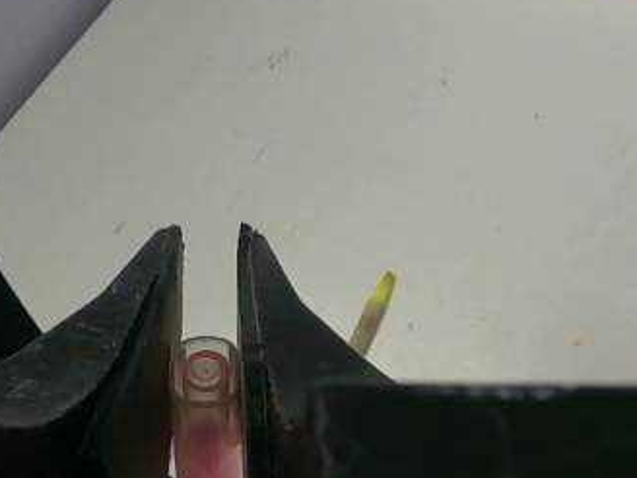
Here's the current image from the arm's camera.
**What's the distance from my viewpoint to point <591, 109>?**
about 595 mm

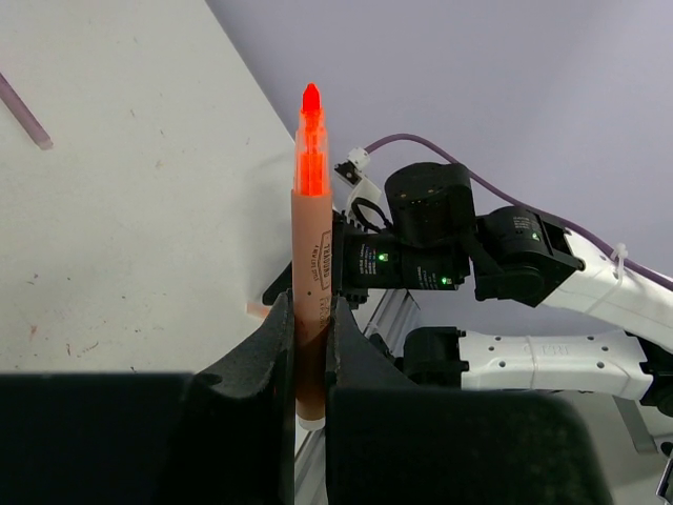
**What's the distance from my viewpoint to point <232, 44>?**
about 682 mm

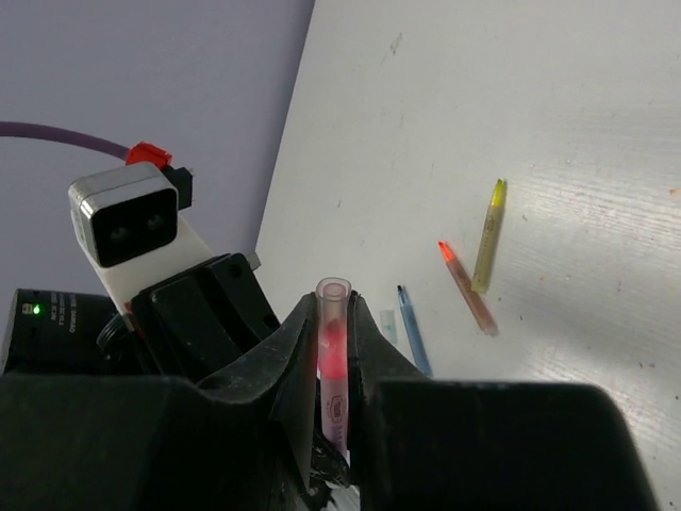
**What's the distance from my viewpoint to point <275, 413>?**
about 64 mm

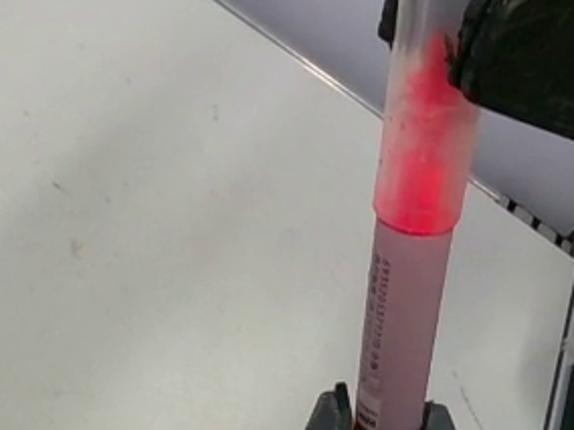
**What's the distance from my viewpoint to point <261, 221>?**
about 584 mm

